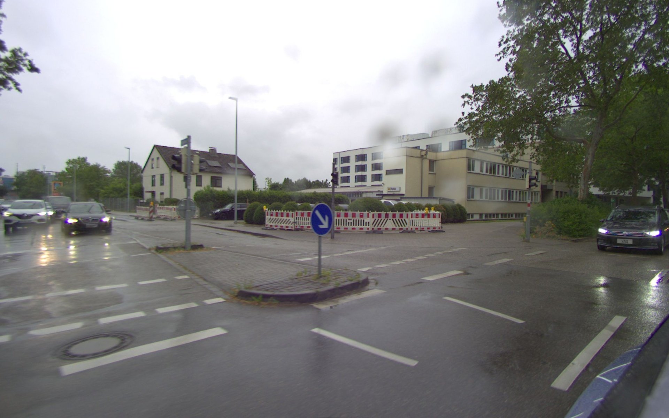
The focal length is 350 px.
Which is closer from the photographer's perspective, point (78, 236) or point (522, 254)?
point (522, 254)

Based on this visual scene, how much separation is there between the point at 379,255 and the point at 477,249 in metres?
4.10

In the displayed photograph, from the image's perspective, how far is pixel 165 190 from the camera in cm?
5150

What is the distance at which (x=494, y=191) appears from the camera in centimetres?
3885

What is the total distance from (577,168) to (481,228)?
60.0ft

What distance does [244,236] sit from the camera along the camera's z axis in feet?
52.7

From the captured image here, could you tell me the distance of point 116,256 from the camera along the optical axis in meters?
9.32

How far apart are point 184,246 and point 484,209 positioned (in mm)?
34147

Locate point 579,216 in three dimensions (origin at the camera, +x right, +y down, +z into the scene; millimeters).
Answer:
(12378, 527, 17186)

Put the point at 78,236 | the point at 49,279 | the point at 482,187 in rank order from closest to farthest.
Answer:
1. the point at 49,279
2. the point at 78,236
3. the point at 482,187

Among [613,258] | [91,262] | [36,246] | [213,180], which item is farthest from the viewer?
[213,180]

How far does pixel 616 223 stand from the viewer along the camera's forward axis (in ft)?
39.2

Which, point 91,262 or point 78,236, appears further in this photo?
point 78,236

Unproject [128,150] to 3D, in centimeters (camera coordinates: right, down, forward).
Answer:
(-2782, -724, 4769)

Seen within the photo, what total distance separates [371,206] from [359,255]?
1115 centimetres

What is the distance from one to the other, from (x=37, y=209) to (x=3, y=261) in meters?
12.5

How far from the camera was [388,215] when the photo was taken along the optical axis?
18022 millimetres

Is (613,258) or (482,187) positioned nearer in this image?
(613,258)

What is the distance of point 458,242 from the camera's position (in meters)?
14.5

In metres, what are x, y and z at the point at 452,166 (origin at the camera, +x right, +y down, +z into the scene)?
(12.96, -3.98, 36.77)

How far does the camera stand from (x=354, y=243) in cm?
1382

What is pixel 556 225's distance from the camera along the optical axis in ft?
58.6

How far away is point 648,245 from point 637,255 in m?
1.10
